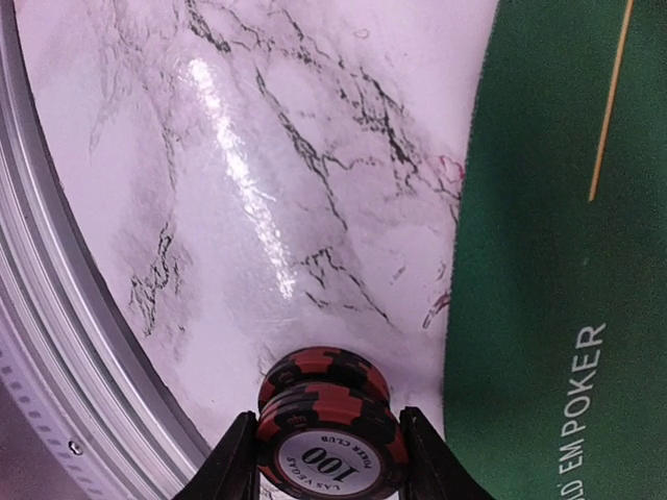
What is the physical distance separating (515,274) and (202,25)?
109 mm

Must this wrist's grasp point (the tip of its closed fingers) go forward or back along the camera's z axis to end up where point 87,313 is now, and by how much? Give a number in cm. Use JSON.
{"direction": "forward", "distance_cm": 2.2}

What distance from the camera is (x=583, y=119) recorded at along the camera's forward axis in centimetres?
7.3

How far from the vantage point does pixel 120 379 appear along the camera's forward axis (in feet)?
0.403

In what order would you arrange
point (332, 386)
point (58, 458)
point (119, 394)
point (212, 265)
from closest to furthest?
point (332, 386) → point (212, 265) → point (119, 394) → point (58, 458)

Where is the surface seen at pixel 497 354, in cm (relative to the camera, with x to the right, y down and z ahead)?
(5.0, 3.1, 9.3)

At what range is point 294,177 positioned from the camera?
0.297ft

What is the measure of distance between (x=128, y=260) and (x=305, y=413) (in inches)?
2.93

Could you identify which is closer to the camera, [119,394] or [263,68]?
[263,68]

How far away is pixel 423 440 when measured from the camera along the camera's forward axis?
2.93 inches

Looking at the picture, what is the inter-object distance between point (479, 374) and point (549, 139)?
2.71 inches

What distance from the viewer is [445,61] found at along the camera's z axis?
0.253 ft

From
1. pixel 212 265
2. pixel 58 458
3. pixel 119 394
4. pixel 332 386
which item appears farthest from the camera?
pixel 58 458

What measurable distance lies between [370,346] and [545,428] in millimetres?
73

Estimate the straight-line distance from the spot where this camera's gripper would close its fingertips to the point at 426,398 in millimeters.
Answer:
32

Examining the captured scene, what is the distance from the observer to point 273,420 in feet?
0.250

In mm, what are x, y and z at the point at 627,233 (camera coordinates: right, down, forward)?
(87, -4, 78)

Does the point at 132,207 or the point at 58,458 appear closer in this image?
the point at 132,207

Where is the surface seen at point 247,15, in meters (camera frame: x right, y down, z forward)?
(-0.021, -0.062, 0.080)

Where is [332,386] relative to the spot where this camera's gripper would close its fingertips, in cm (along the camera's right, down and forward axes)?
(0.1, -1.9, -1.3)

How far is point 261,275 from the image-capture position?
0.099m

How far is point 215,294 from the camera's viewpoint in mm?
103

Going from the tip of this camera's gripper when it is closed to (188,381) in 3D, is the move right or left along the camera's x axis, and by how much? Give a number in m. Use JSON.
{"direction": "left", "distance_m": 0.049}

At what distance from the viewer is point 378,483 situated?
3.03 inches

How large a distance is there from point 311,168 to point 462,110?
0.041 metres
